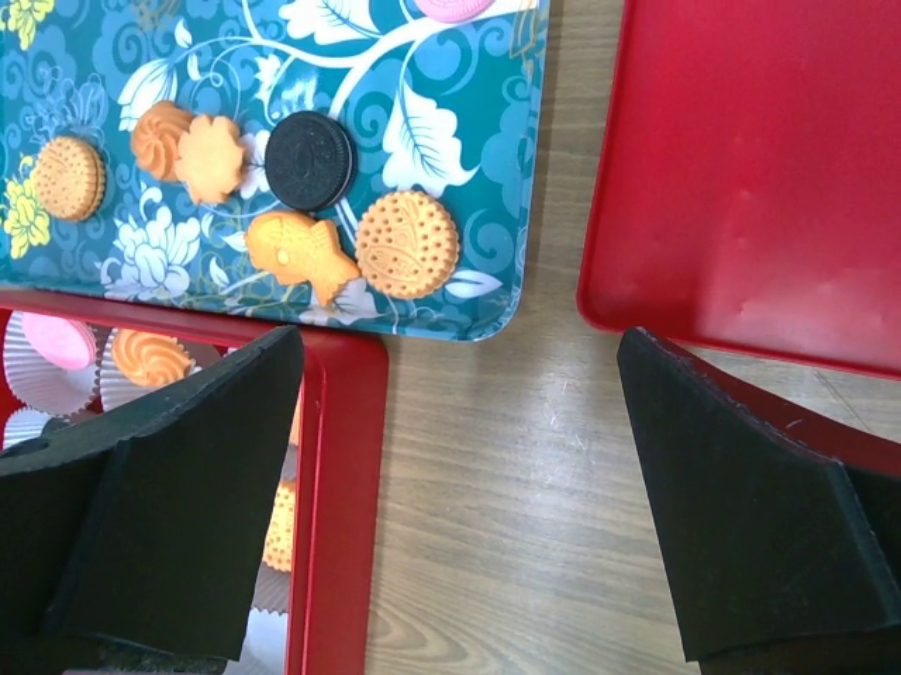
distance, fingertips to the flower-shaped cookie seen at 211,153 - 20.3 centimeters.
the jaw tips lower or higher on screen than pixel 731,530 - Higher.
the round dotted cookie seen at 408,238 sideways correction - Left by 2.0 centimeters.
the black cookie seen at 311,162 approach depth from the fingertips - 14.2 centimeters.
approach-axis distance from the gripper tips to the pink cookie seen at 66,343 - 11.9 centimeters.
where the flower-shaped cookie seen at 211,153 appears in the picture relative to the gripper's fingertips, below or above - Above.
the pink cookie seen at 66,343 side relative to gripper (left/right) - Left.
